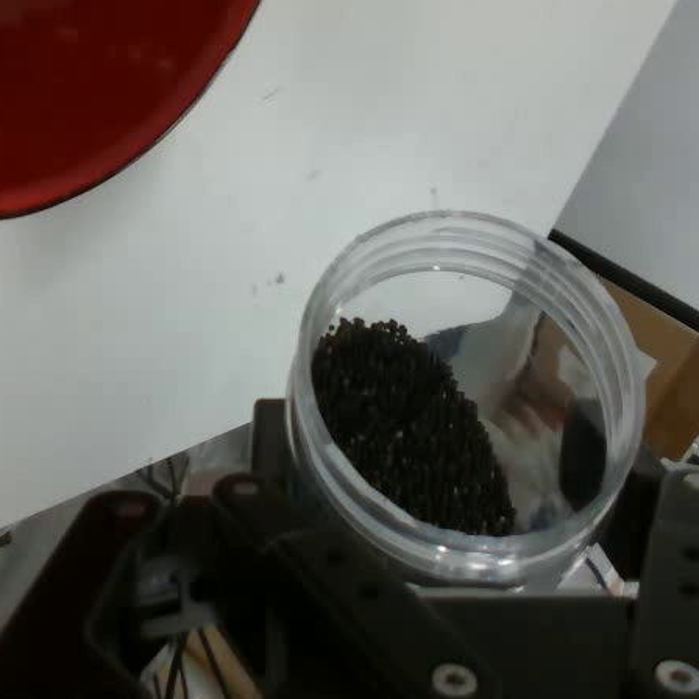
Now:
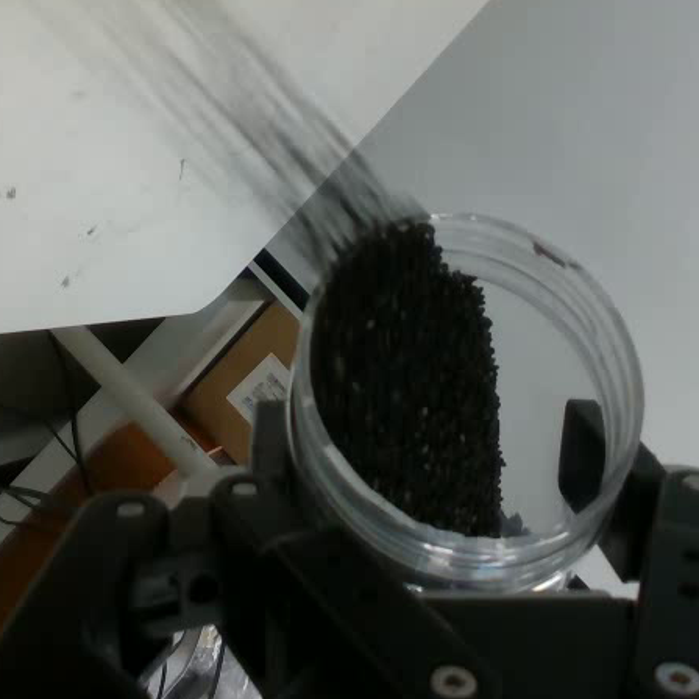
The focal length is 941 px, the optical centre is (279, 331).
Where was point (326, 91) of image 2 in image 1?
[565, 65]
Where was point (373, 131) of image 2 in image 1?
[644, 67]
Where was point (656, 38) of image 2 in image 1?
out of view
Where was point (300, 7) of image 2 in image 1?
[506, 4]
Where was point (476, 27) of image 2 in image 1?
out of view
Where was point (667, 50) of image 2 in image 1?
out of view
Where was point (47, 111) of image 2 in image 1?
[287, 200]
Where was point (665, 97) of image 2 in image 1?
out of view
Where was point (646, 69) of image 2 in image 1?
out of view
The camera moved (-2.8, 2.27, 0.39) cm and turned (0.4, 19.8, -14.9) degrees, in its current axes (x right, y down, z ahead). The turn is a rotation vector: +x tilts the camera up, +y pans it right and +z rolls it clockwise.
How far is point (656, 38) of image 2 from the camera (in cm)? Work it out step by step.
Same point in image 1: out of view, so can't triangulate
Depth ≈ 100.8 cm
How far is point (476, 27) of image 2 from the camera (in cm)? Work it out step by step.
Same point in image 1: out of view, so can't triangulate
Depth ≈ 111.9 cm
